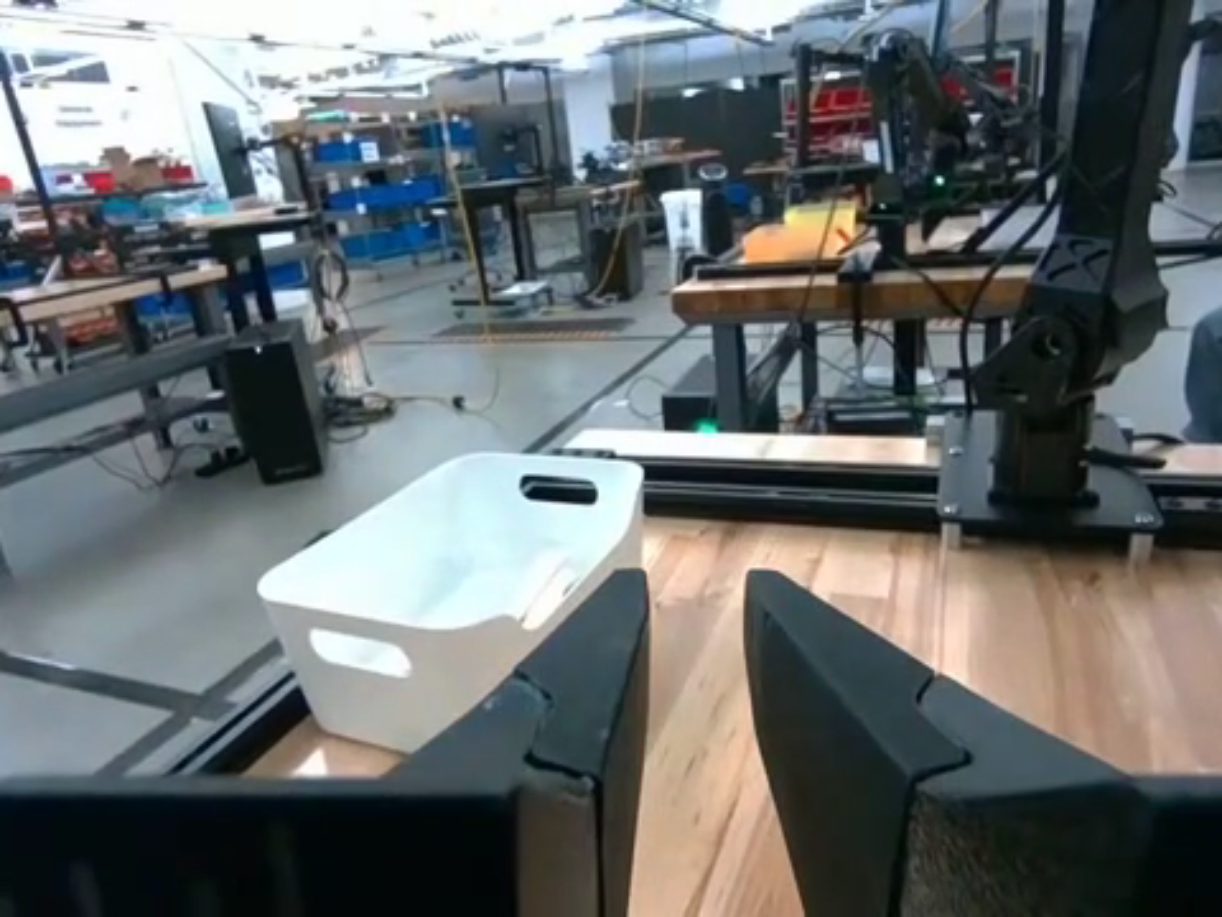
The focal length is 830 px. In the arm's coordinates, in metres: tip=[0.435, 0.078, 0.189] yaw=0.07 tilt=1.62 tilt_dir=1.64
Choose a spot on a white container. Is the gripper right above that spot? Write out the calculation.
White container: pixel (423, 597)
Going straight down, the gripper lands: below the picture
Error right in the picture ≈ -0.154 m
Error up in the picture ≈ 0.362 m
Picture right, in the arm's axes = (cos(yaw), sin(yaw)) = (cos(0.07), sin(0.07)) = (0.998, 0.070)
Picture up, in the arm's axes = (-sin(yaw), cos(yaw)) = (-0.070, 0.998)
Move = error right × picture right + error up × picture up = -0.154 × (0.998, 0.070) + 0.362 × (-0.070, 0.998) = (-0.179, 0.350) m
Target = tip + move = (0.435, 0.078) + (-0.179, 0.350) = (0.256, 0.428) m
Length of the move = √((-0.179)² + 0.350²) = 0.393 m
Lined up (within 0.02 m)? 0.393 ≥ 0.02, so no
